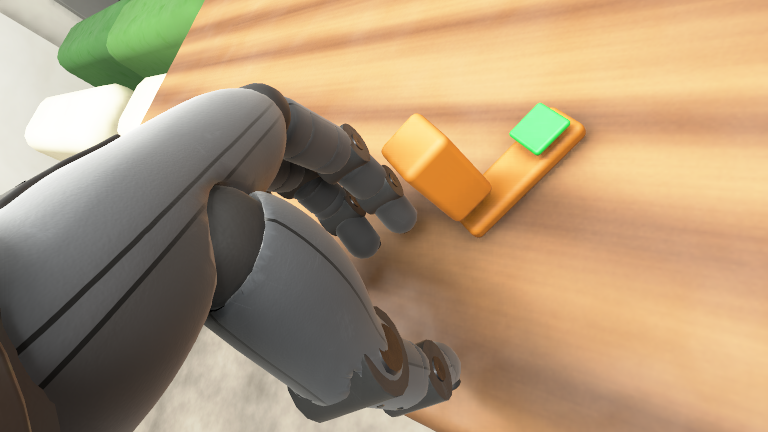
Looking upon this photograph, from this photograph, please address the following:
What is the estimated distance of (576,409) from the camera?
14.9 centimetres

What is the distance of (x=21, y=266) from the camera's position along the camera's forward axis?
56mm

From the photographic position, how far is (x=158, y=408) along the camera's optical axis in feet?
5.18

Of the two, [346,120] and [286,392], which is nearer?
[346,120]

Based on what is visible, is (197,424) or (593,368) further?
(197,424)

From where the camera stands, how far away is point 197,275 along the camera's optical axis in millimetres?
73

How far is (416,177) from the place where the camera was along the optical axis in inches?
5.95

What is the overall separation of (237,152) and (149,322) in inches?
1.73

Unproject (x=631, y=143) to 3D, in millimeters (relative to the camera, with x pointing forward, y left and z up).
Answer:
(172, -94, 27)

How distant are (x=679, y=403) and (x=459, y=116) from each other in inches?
5.89

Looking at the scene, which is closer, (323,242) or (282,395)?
(323,242)

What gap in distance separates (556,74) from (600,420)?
0.465ft

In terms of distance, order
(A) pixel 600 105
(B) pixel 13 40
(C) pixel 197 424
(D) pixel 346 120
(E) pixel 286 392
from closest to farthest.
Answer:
1. (A) pixel 600 105
2. (D) pixel 346 120
3. (E) pixel 286 392
4. (C) pixel 197 424
5. (B) pixel 13 40

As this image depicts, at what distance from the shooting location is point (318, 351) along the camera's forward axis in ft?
0.31

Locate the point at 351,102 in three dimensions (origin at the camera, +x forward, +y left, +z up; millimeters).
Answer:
(286, 20, 71)

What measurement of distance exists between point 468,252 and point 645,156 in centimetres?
7.6

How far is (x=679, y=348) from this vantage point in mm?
139

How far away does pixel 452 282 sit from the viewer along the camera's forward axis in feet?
0.64

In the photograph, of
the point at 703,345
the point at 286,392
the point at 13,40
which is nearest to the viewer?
the point at 703,345

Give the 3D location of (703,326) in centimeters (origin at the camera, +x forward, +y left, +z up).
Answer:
(13.8, -9.6, -3.3)

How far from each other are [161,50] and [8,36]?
4.799 ft

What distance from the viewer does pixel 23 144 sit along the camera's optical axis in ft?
7.13

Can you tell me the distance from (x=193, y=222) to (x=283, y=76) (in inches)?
11.79
